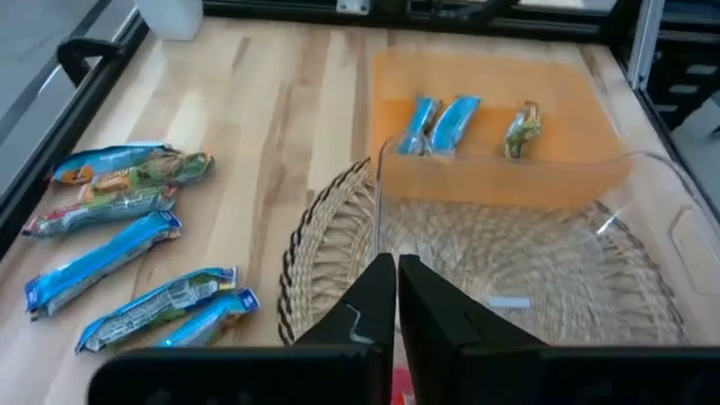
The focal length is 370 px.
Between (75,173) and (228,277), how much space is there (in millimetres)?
212

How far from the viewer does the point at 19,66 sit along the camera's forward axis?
1.676 meters

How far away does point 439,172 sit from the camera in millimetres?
354

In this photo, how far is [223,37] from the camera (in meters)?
0.538

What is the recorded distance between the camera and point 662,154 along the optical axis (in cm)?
46.2

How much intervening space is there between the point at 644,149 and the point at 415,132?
30.7 cm

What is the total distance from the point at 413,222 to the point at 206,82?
0.335 meters

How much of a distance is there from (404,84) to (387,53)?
45mm

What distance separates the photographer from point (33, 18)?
73.48 inches

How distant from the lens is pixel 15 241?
34.5 centimetres

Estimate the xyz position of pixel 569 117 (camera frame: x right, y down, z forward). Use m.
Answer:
(0.251, -0.107, 0.440)

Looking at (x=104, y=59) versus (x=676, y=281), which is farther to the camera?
(x=104, y=59)

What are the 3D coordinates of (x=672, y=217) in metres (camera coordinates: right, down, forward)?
(0.345, 0.013, 0.403)

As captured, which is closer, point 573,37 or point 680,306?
point 680,306

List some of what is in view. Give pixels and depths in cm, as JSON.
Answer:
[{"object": "orange bin", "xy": [561, 90], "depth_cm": 45.6}]

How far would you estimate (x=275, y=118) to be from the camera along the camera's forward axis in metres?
0.455

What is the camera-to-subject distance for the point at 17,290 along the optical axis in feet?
1.051
